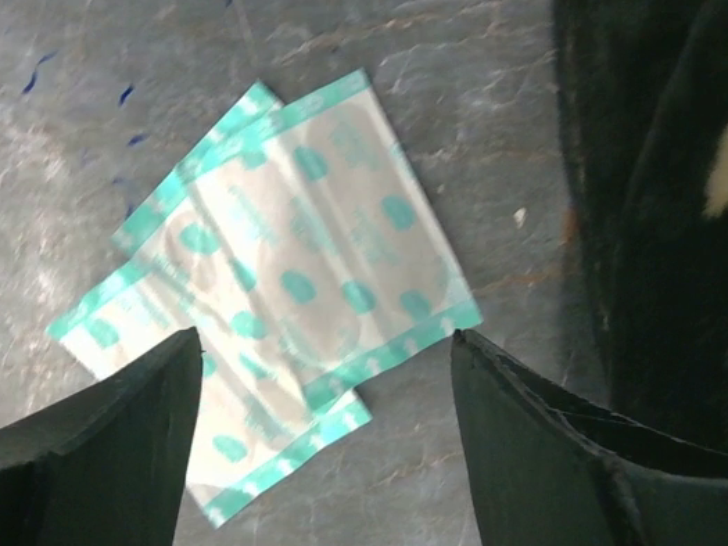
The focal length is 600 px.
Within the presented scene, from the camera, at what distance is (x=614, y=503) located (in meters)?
0.066

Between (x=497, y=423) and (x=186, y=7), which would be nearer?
(x=497, y=423)

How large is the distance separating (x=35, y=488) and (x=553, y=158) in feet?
0.575

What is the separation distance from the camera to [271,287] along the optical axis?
189 millimetres

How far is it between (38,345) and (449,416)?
0.137 metres

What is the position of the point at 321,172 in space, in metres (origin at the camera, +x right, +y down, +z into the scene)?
(-0.013, -0.031, 0.184)

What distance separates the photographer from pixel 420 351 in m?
0.202

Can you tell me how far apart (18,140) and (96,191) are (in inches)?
1.05

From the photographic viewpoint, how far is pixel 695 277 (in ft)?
0.492

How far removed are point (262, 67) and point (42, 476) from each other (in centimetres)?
14.2

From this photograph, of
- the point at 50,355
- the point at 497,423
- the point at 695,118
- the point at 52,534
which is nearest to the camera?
the point at 52,534

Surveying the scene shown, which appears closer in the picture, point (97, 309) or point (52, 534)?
point (52, 534)

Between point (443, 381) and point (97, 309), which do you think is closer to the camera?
point (97, 309)

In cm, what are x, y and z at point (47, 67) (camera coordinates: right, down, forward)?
(-9.3, -6.0, 17.0)

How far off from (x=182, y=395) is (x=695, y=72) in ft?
0.513

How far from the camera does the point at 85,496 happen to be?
7.7 centimetres

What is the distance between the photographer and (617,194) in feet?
0.631

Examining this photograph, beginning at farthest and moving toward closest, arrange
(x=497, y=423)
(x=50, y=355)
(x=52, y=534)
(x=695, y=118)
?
(x=50, y=355), (x=695, y=118), (x=497, y=423), (x=52, y=534)

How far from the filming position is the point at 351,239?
18.9 cm

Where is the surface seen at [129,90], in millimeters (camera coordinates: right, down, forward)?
(-70, -54, 175)

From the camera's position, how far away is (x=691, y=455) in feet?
0.245

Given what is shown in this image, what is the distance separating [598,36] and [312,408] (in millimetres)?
147

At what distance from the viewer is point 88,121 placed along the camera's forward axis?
17.4cm
